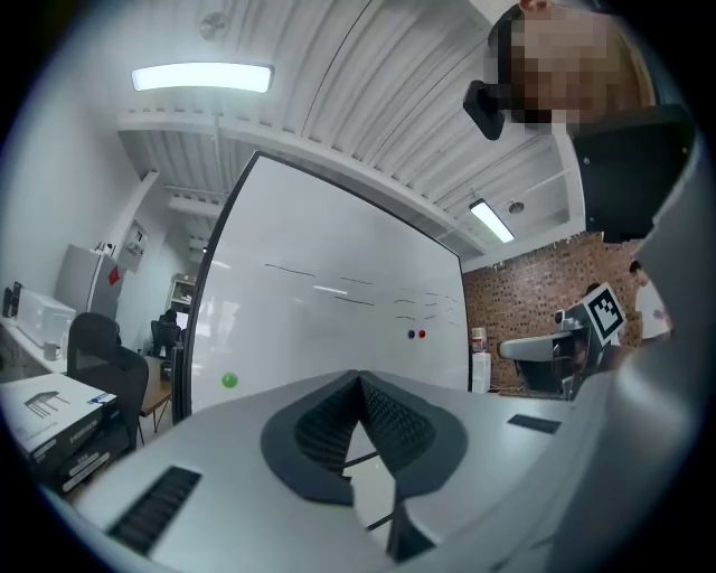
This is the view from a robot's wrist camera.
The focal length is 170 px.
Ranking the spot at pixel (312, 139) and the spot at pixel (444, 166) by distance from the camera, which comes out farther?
The spot at pixel (444, 166).
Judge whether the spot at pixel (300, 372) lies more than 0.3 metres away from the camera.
Yes.
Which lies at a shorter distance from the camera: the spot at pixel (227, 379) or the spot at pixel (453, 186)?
The spot at pixel (227, 379).
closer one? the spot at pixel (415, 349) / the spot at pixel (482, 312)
The spot at pixel (415, 349).
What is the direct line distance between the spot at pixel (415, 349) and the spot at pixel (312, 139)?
2.09 metres.
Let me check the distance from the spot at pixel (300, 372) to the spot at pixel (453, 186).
2.62 metres.
